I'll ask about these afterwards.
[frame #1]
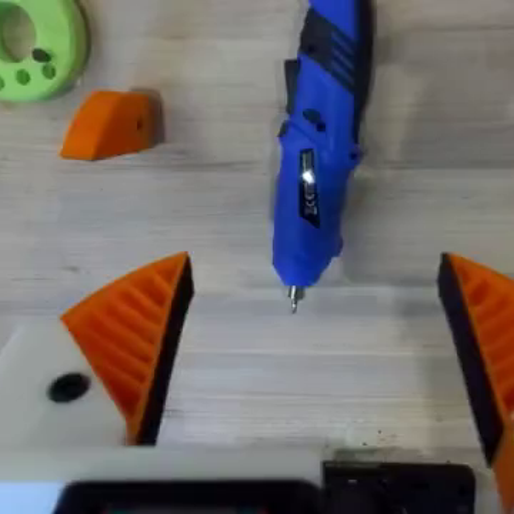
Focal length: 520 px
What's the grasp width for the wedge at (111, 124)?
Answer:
4.2 centimetres
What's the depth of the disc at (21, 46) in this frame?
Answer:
36.5 centimetres
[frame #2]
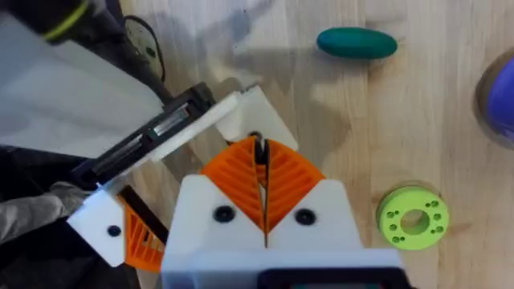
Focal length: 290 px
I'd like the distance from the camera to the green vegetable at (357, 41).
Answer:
32.4 centimetres
